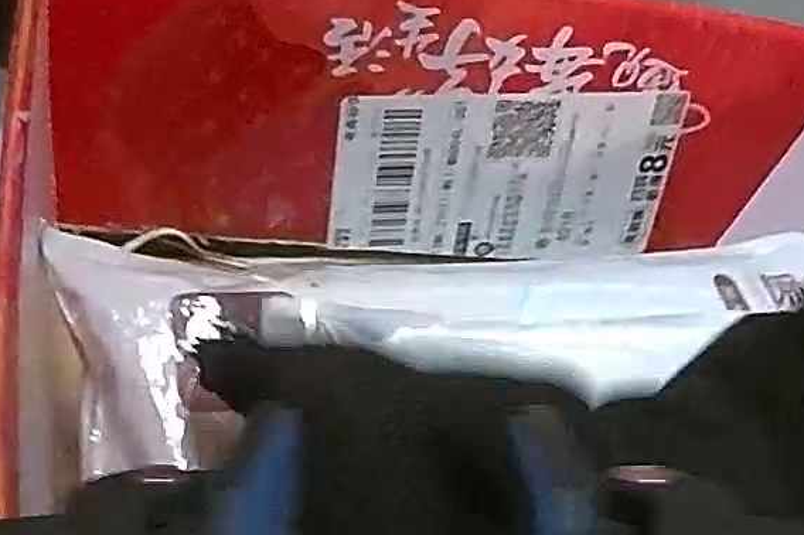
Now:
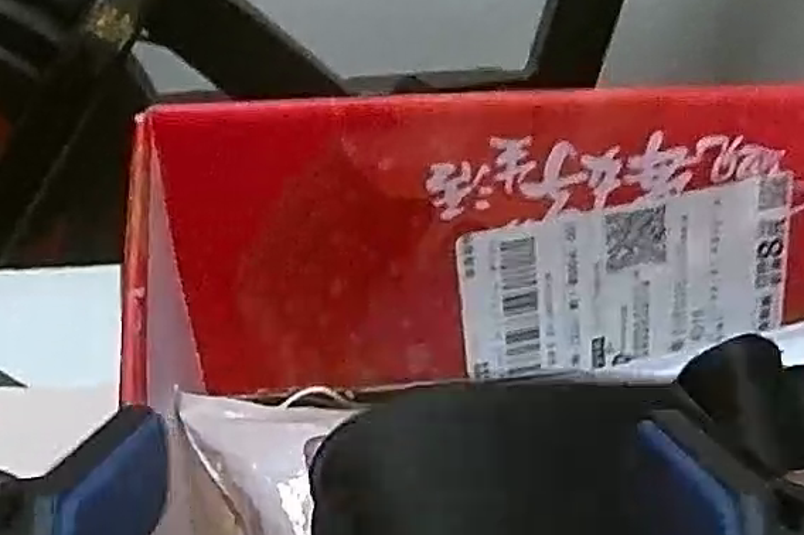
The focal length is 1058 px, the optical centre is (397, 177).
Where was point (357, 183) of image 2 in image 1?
[248, 23]
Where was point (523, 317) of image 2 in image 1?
[394, 189]
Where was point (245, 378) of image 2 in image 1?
[95, 209]
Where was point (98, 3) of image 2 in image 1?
out of view
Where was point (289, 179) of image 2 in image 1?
[182, 8]
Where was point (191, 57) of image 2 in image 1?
out of view
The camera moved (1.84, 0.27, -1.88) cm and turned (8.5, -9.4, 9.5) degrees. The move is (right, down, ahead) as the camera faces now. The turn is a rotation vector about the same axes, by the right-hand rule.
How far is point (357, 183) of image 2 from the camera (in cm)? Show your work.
Match in image 1: (248, 23)
Lens distortion: small
With the camera's turn undone = (248, 23) rotated by (-8.5, 9.4, -9.5) degrees = (413, 193)
Disparity in x = 413 - 357 = 56 px
Pixels from centre = 413 - 397 = 16 px
Depth = (focal length × move right - pixels from centre × move ahead) / disparity = (1058 × 1.84 - 16 × (-1.88)) / 56 = (1946.72 - (-30.08)) / 56 = 1976.8 / 56 = 35.3 cm
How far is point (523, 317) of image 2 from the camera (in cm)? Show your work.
Match in image 1: (394, 189)
Lens distortion: small
With the camera's turn undone = (394, 189) rotated by (-8.5, 9.4, -9.5) degrees = (585, 334)
Disparity in x = 585 - 523 = 62 px
Pixels from centre = 585 - 397 = 188 px
Depth = (focal length × move right - pixels from centre × move ahead) / disparity = (1058 × 1.84 - 188 × (-1.88)) / 62 = (1946.72 - (-353.44)) / 62 = 2300.16 / 62 = 37.1 cm
